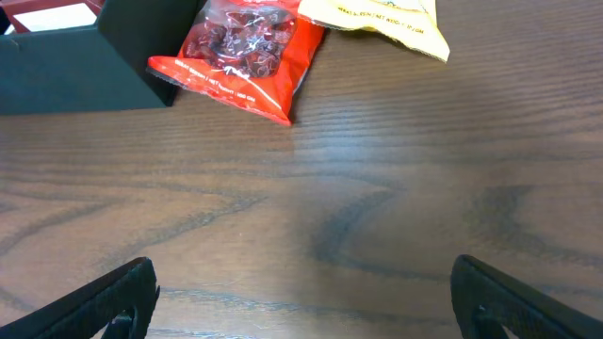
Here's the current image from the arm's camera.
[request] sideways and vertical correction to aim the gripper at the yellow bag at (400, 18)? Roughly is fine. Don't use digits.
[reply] right: sixty-nine millimetres / up: seventy-eight millimetres
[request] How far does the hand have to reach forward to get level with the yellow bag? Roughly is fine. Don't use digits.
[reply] one hundred sixty-two millimetres
